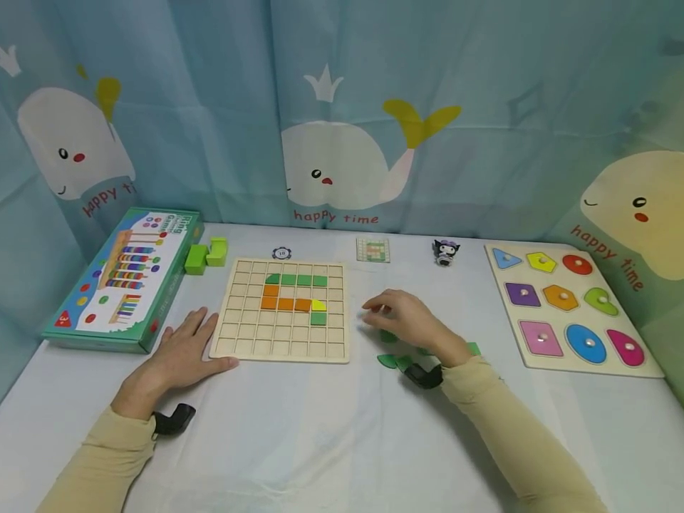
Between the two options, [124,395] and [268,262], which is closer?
[124,395]

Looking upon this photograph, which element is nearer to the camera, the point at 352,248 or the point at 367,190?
the point at 367,190

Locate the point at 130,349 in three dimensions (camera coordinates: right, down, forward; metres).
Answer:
(-0.315, 0.154, 0.487)

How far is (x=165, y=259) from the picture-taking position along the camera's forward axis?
587 millimetres

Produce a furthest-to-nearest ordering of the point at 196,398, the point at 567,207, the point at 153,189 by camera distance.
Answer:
the point at 567,207 → the point at 153,189 → the point at 196,398

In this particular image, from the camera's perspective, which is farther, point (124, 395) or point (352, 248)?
point (352, 248)

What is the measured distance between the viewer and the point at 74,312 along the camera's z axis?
0.495m

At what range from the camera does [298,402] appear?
0.482 m

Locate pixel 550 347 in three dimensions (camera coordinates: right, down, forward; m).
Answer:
(0.350, 0.171, 0.592)

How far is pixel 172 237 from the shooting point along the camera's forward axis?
623 millimetres

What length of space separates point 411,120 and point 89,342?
2.026 ft

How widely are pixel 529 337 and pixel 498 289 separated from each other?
0.366 ft

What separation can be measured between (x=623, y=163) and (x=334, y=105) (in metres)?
0.515

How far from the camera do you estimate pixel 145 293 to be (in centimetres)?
53.3

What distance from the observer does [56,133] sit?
0.549 m

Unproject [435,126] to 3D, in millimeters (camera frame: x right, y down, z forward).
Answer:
(145, -226, 538)

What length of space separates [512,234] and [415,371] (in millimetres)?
466

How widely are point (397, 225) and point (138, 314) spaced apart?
530 mm

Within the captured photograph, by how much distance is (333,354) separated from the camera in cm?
54.6

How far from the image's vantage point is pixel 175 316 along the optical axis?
56.7 cm

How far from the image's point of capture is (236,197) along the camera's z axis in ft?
2.181

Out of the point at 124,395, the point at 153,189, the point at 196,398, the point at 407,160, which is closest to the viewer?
the point at 124,395

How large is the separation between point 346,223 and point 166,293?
1.245ft
